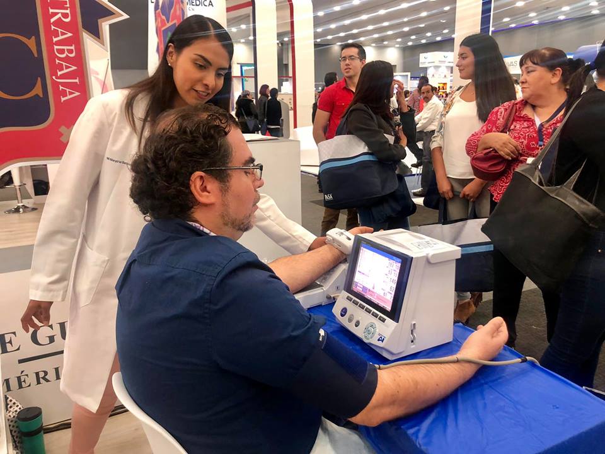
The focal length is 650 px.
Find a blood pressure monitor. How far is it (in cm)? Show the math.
Pixel: (399, 292)
Edge pixels: (389, 359), (407, 231)
Apparent span = √((407 − 389)² + (359 − 231)²) = 129 px
Real span ≈ 30.9 cm
Distance = focal length × real span / apparent span = 650 × 30.9 / 129 = 155.7 cm
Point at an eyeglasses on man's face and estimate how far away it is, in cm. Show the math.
Pixel: (246, 169)
Edge pixels: (201, 169), (262, 171)
Apparent span = √((262 − 201)² + (171 − 169)²) = 61 px
Real span ≈ 13.2 cm
Distance = focal length × real span / apparent span = 650 × 13.2 / 61 = 140.7 cm
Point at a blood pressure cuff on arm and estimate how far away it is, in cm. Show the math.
Pixel: (336, 378)
Edge pixels: (308, 359), (369, 401)
Apparent span = √((369 − 308)² + (401 − 359)²) = 74 px
Real span ≈ 13.9 cm
Distance = focal length × real span / apparent span = 650 × 13.9 / 74 = 122.1 cm
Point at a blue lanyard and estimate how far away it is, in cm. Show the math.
Pixel: (547, 121)
Edge pixels: (537, 145), (565, 99)
Apparent span = √((565 − 537)² + (145 − 99)²) = 54 px
Real span ≈ 18.8 cm
Distance = focal length × real span / apparent span = 650 × 18.8 / 54 = 226.3 cm
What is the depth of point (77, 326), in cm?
183.5
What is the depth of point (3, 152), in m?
2.221
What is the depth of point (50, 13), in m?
2.206
